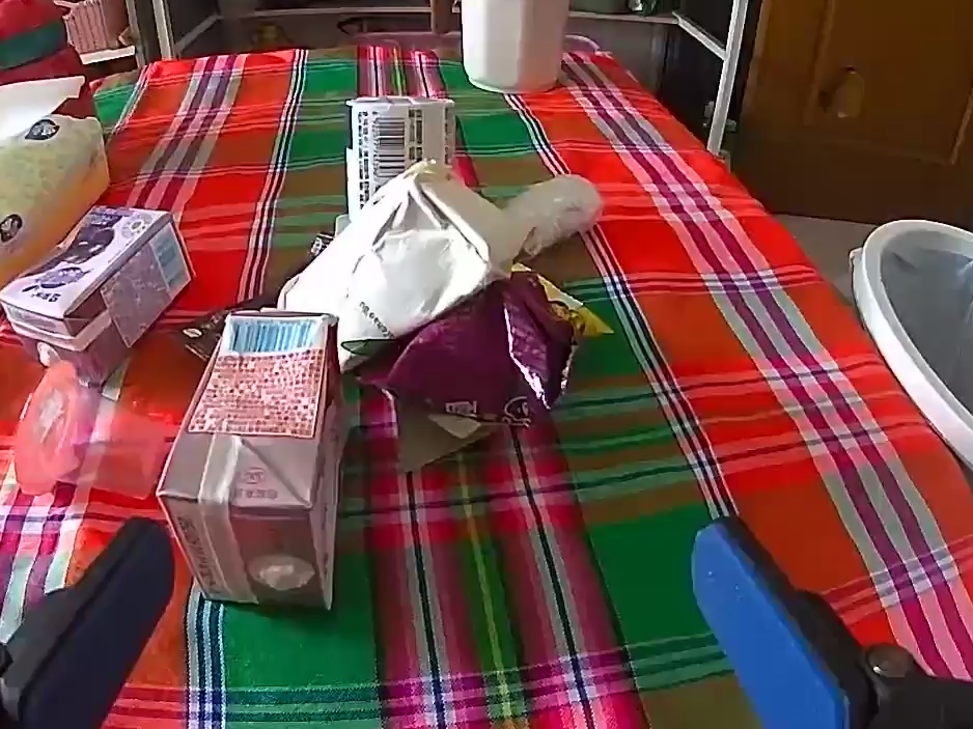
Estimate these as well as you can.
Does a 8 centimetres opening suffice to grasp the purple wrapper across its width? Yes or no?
yes

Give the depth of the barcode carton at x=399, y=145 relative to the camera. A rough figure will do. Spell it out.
twenty-five centimetres

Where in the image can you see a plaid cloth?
x=545, y=560

